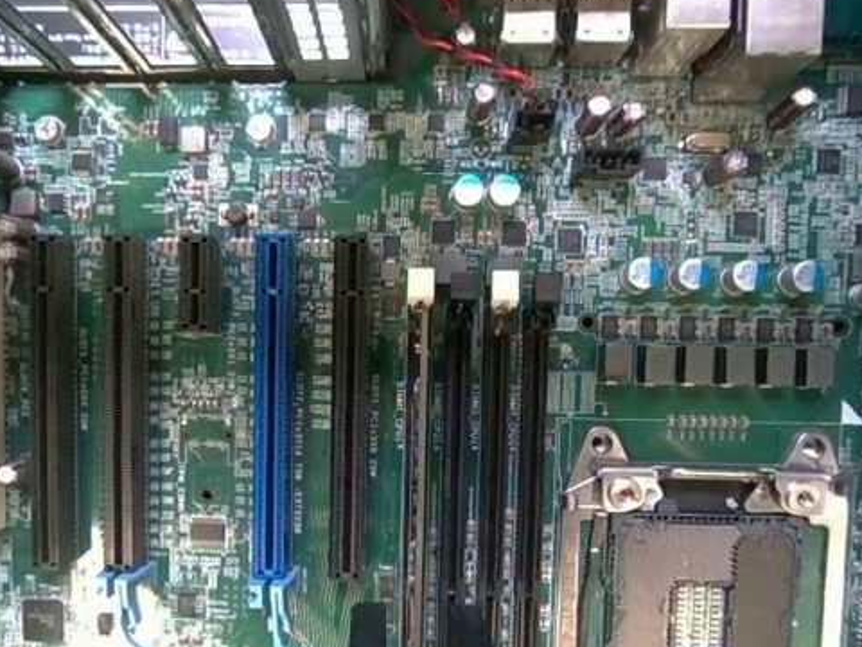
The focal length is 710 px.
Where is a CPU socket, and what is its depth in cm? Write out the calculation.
Location: (697, 602)
Opposite edges: (555, 580), (844, 592)
Size in pixels = sqrt((844 - 555)^2 + (592 - 580)^2) = 289 px
Actual size: about 7.7 cm
Depth = focal length * actual size / size in pixels = 710 * 7.7 / 289 = 18.9 cm
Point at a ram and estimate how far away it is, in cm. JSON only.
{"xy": [417, 514], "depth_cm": 19.0}
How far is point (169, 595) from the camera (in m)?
0.198
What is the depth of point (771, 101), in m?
0.182
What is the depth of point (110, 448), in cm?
19.1
